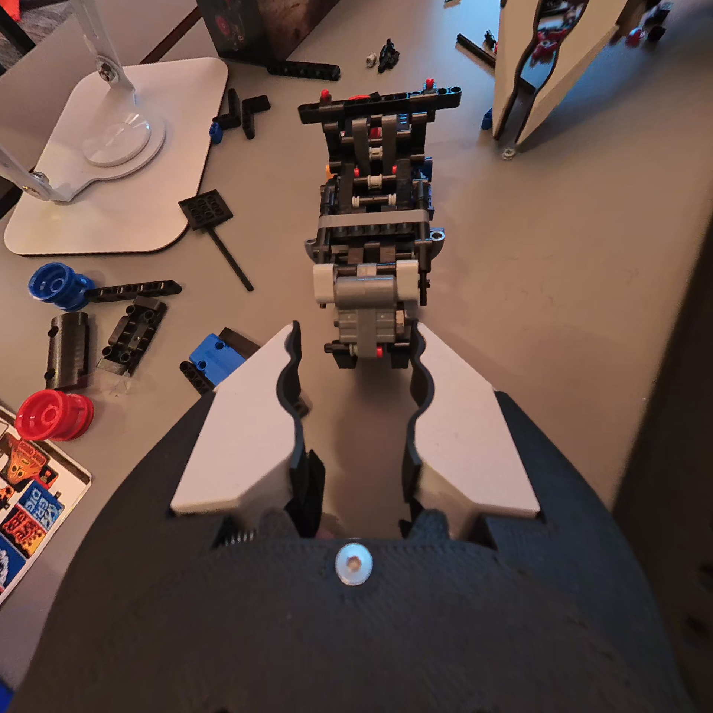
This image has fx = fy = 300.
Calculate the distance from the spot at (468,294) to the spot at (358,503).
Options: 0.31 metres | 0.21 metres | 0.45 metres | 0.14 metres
0.14 metres
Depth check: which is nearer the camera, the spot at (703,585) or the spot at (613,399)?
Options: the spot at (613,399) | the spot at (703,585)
the spot at (703,585)
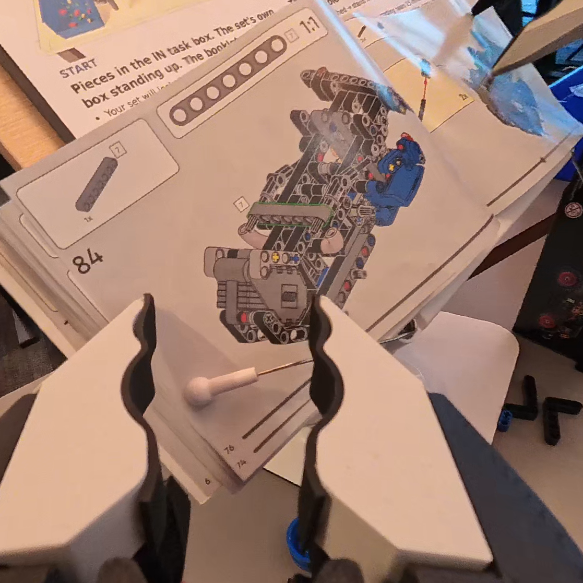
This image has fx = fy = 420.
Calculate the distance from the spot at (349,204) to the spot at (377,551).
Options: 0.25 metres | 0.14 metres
0.14 metres
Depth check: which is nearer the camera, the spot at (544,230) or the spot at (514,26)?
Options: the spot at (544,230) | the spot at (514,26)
the spot at (544,230)
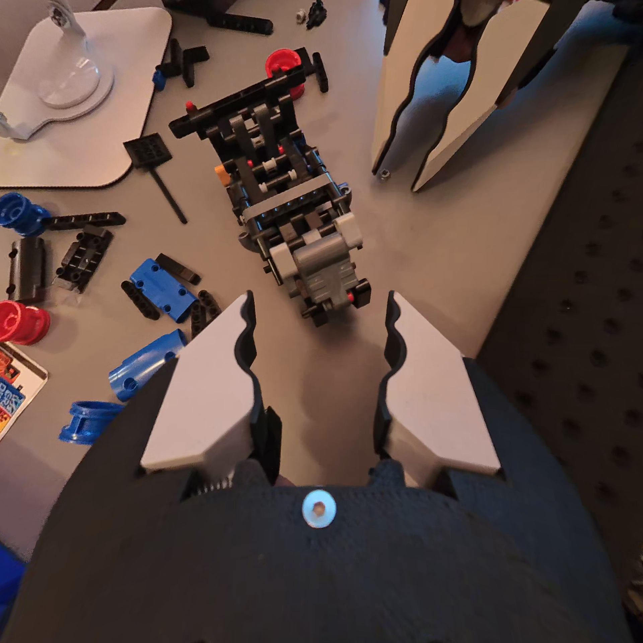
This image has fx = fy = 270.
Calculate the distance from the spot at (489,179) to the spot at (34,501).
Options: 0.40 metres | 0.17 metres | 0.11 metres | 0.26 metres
0.40 metres
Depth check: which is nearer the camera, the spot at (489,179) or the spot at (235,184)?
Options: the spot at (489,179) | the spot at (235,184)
the spot at (235,184)
